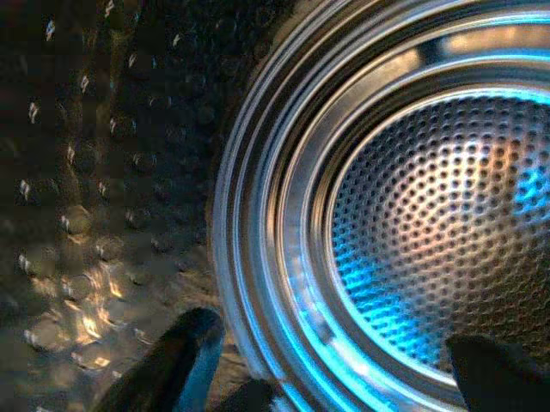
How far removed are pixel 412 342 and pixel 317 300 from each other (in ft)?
0.39

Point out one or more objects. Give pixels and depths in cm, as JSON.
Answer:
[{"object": "drum", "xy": [430, 223], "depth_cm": 39.1}]

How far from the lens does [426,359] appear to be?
0.39 meters

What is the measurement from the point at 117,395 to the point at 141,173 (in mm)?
304

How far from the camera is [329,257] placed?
17.80 inches

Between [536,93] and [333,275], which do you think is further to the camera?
[333,275]

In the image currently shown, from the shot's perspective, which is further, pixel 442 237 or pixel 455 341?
pixel 442 237

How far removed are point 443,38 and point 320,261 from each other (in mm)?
284

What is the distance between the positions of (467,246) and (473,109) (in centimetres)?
14.7

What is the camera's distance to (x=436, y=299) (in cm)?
39.4

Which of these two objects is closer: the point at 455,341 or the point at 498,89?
the point at 455,341

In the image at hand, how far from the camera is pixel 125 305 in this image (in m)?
0.31

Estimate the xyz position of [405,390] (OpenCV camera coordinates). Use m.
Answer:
(0.143, 0.206, 0.381)

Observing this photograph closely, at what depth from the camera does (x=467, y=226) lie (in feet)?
1.22

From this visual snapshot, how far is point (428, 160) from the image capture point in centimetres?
38.7

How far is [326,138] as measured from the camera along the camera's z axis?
0.42m

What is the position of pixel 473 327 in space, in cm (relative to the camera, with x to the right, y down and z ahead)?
(21.5, 13.4, 37.6)

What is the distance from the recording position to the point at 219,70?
0.39 meters
